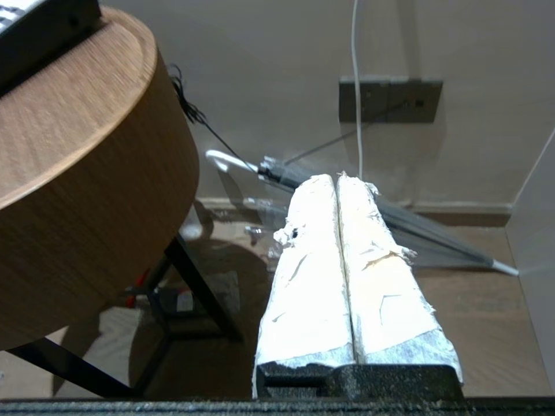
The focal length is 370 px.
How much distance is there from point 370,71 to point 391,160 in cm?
22.0

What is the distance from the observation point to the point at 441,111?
0.646 metres

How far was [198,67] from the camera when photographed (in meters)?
0.645

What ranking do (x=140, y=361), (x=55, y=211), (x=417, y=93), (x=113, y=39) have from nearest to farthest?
1. (x=55, y=211)
2. (x=113, y=39)
3. (x=417, y=93)
4. (x=140, y=361)

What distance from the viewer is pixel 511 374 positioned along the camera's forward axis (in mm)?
675

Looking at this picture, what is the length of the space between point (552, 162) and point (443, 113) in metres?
0.223

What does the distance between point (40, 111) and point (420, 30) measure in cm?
49.9

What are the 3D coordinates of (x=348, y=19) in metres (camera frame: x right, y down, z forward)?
(0.104, -0.277, 0.541)

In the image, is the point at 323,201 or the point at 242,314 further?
the point at 242,314

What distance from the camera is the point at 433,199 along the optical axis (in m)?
0.845

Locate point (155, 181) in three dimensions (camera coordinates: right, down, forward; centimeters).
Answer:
(-12.0, -2.6, 37.7)

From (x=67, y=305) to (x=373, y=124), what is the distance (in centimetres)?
55.6

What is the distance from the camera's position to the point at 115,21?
0.443 m

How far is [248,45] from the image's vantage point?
0.599m

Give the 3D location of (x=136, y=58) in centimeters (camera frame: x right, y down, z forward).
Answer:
(-14.4, -15.4, 39.2)

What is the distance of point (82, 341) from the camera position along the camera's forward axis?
838mm

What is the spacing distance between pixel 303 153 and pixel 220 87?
0.216 m

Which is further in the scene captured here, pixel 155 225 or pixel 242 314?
pixel 242 314

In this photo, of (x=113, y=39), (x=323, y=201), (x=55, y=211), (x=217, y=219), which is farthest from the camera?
(x=217, y=219)

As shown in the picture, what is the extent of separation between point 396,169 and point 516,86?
26.9 cm

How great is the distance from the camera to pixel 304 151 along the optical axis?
772 mm

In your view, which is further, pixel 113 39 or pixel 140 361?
pixel 140 361

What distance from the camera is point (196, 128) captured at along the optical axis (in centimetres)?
76.4
